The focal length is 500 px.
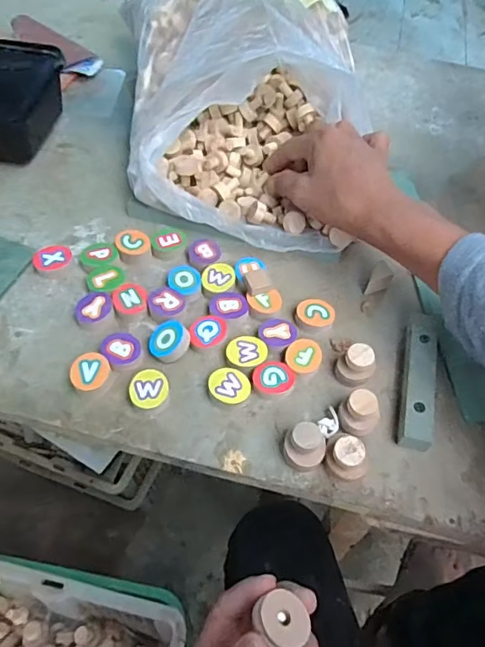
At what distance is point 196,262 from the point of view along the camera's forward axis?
427mm

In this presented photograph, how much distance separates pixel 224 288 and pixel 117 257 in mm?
95

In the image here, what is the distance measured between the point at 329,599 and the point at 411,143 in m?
0.51

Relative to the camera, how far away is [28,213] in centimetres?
46.5

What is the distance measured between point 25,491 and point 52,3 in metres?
0.92

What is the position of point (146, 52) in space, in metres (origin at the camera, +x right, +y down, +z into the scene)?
(-0.090, -0.257, 0.487)

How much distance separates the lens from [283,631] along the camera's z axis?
10.44 inches

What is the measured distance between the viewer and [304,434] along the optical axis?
12.70 inches

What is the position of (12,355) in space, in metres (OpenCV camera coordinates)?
(-0.170, 0.024, 0.382)

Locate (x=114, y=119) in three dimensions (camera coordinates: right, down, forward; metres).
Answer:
(-0.137, -0.218, 0.552)

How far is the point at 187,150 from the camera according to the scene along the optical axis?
47.0 cm

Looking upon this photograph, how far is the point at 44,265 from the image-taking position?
1.380 ft

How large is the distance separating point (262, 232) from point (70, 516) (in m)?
0.89

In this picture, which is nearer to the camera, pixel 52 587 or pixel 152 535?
pixel 52 587

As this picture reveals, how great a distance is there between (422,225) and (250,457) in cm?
20.0

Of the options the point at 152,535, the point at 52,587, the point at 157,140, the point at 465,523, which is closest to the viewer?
the point at 465,523

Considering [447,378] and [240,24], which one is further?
[240,24]

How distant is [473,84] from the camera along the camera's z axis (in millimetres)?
646

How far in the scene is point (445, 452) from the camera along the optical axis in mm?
345

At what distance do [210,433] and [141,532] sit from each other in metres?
0.77

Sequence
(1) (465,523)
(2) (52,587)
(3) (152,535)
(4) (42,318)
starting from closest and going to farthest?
(1) (465,523) → (4) (42,318) → (2) (52,587) → (3) (152,535)

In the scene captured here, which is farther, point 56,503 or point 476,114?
point 56,503

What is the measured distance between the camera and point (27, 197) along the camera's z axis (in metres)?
0.48
